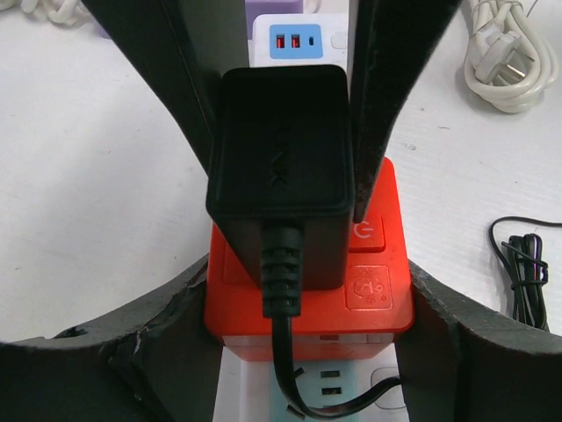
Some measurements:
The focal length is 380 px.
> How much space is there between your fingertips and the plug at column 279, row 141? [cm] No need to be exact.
Distance is 8 centimetres.
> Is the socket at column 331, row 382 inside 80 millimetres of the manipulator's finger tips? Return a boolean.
true
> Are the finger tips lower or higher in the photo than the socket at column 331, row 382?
The finger tips are higher in the photo.
